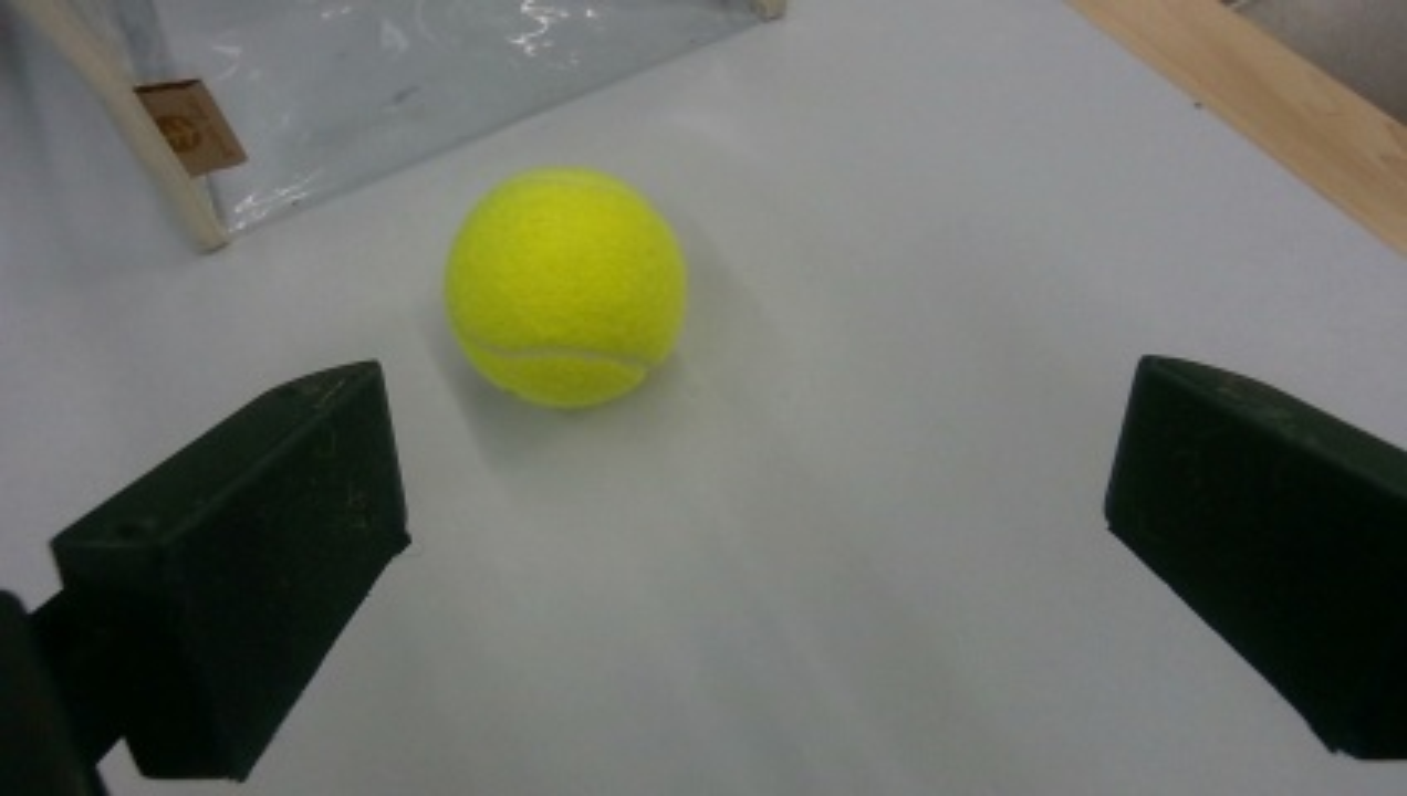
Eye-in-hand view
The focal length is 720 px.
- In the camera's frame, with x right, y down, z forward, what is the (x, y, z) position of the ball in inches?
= -1.3, -1.1, 6.9
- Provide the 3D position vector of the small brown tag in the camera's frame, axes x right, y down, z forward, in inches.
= -6.1, -3.2, 8.5
